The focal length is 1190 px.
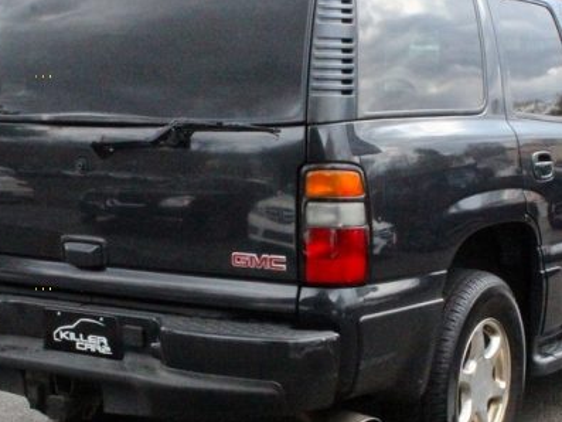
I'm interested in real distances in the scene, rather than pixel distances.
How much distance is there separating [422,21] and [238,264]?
3.97ft

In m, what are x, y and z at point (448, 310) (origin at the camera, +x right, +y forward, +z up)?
(0.59, 4.20, -0.35)

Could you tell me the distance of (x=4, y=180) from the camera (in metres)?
4.28

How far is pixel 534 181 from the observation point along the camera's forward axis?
4.68 meters

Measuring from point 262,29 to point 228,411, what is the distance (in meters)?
1.26

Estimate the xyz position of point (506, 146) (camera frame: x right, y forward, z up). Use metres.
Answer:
(0.86, 4.53, 0.25)

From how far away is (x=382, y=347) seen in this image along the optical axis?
3.85m

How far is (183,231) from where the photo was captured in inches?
154

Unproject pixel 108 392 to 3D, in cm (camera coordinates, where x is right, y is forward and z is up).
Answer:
(-58, 398, -61)

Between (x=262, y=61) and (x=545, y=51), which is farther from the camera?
(x=545, y=51)

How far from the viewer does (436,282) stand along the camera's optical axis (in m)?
4.09

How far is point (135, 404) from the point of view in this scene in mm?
3918

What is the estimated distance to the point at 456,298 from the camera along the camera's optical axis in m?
4.24

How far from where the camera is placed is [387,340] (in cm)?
387

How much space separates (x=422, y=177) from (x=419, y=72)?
464 millimetres

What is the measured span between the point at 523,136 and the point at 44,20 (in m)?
1.89

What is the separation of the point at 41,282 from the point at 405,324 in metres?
1.28

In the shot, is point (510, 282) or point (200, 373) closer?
point (200, 373)

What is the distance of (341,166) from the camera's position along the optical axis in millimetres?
3735

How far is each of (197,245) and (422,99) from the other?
98 cm
